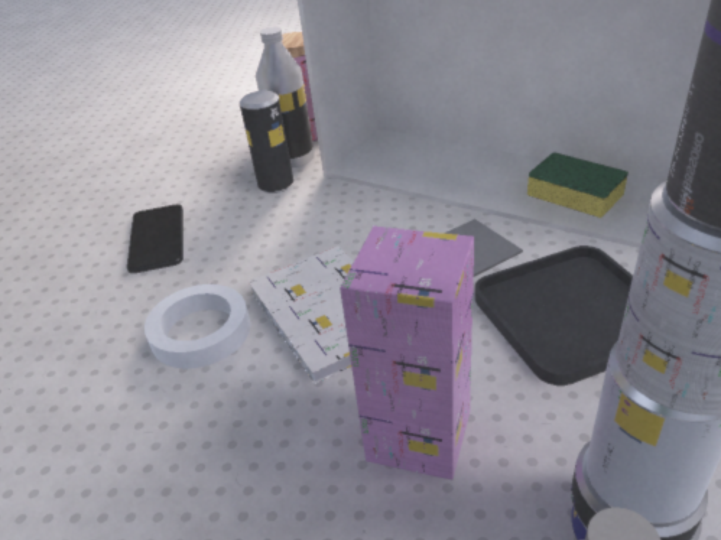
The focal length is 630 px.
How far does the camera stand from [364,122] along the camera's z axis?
39.00 inches

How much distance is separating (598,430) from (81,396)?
492mm

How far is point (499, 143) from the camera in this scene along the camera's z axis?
0.93 m

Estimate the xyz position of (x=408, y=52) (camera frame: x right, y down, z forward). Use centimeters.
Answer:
(6.9, -31.4, 92.8)

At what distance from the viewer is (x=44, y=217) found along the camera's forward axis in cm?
92.5

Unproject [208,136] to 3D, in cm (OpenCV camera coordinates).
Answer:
(-25.8, -22.7, 109.0)

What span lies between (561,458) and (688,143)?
33.3 cm

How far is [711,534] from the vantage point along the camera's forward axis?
18.05 inches

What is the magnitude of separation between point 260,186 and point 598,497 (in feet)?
2.11

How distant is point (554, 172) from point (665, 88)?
15.9 cm

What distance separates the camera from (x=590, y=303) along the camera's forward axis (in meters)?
0.67

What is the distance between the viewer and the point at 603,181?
782mm

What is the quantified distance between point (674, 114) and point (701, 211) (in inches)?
23.19

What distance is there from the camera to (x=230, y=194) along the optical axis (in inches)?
36.48

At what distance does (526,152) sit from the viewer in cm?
91.7

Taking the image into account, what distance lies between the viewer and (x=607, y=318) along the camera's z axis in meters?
0.65

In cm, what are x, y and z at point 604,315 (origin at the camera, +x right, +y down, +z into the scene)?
(25.2, 4.7, 64.9)
